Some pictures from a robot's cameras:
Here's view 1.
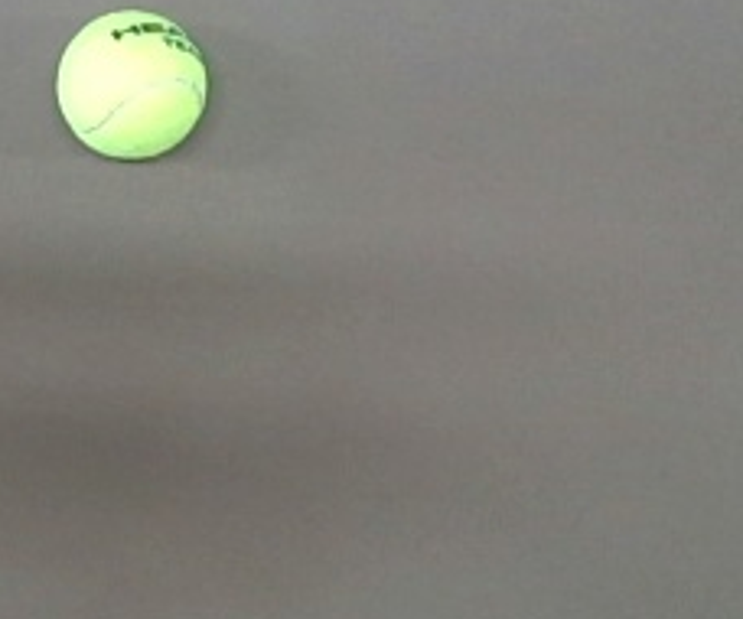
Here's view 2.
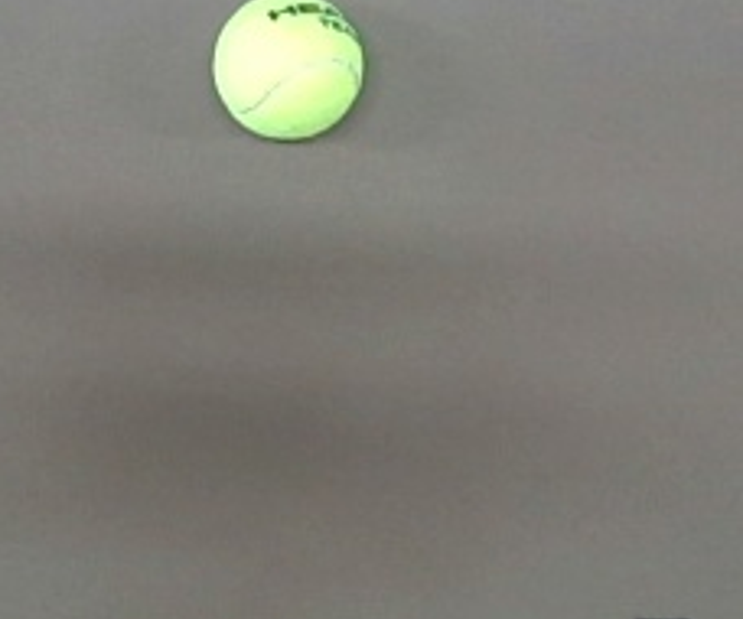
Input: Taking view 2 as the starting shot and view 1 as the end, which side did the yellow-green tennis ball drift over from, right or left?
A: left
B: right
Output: B: right
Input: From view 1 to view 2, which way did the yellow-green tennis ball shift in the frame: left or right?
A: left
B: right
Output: B: right
